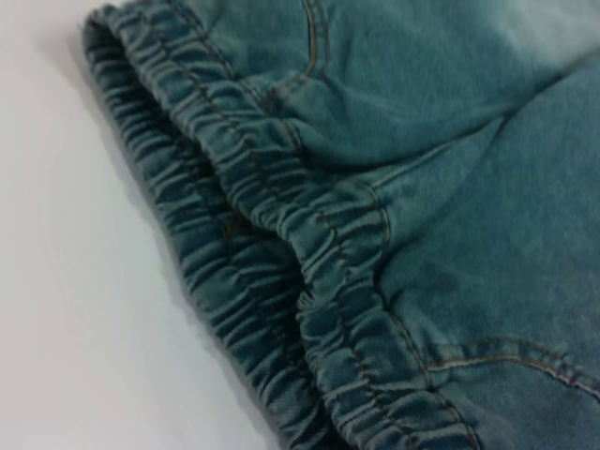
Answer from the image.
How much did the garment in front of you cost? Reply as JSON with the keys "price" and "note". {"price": null, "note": "The price can't be told from the photo."}
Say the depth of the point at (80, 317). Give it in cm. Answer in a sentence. The camera is separated from the point at (80, 317) by 18.2 cm.
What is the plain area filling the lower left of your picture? A plain white surface
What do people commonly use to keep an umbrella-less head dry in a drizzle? A hood or a hat
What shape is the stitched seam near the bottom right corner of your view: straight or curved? The stitched seam there is curved.
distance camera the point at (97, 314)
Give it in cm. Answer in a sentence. The estimated depth of the point at (97, 314) from the camera is 18.4 cm.
